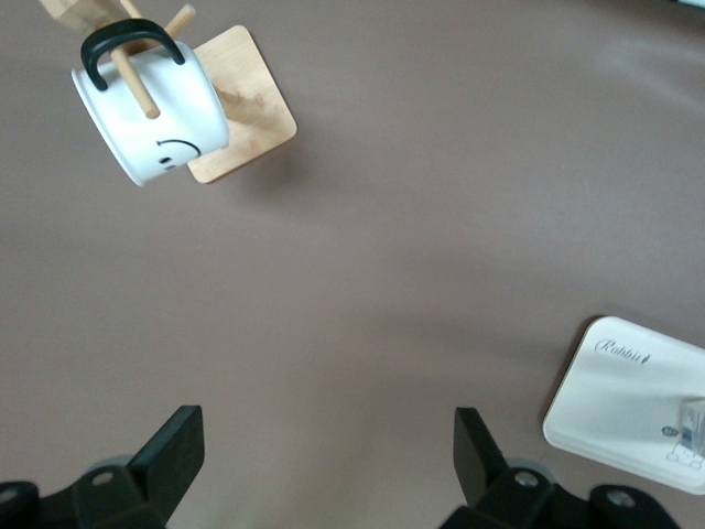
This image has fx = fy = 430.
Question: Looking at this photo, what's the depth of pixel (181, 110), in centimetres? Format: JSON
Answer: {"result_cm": 31.7}

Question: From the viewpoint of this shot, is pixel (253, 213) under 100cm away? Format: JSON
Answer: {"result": true}

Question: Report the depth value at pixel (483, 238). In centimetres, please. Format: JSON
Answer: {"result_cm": 62.2}

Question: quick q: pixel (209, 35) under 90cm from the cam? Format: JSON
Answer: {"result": true}

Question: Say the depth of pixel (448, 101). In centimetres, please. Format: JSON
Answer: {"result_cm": 59.3}

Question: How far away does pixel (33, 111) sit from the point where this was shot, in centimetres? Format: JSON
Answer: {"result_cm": 59.2}

